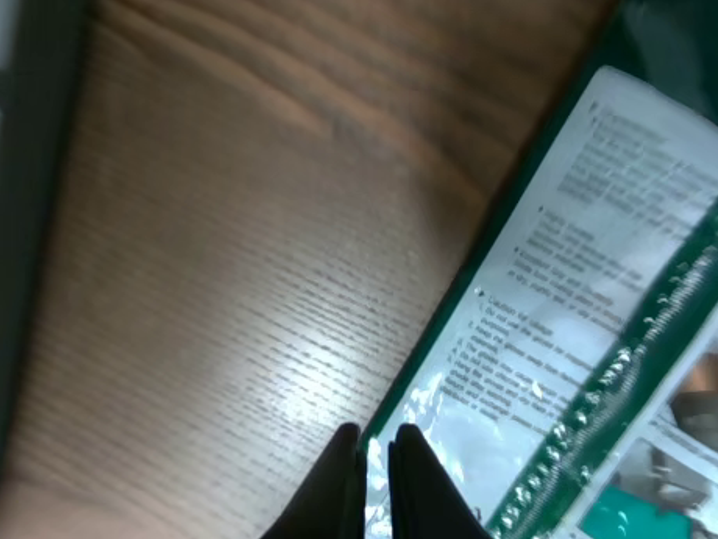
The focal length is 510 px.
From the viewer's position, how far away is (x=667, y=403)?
0.162 m

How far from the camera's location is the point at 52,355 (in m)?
0.212

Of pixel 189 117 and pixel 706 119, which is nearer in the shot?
pixel 706 119

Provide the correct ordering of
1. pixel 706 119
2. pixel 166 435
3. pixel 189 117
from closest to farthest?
pixel 706 119, pixel 189 117, pixel 166 435

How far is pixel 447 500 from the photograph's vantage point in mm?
65

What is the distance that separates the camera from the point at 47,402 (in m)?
0.217

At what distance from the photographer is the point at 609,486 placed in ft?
0.553

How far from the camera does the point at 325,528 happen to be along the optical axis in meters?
0.066

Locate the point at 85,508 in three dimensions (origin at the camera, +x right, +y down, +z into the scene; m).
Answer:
(-0.120, 0.105, 0.223)

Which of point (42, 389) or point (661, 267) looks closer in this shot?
point (661, 267)

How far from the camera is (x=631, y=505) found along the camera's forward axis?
16.7cm

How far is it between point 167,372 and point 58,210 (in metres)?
0.077

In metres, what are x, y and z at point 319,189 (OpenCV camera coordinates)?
(-0.014, -0.029, 0.184)

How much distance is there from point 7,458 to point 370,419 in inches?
6.44

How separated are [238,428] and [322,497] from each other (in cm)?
14.7

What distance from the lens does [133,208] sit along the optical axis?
0.196m

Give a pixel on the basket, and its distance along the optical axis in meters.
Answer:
[47,177], 0.190 meters

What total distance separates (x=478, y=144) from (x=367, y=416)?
0.358 ft
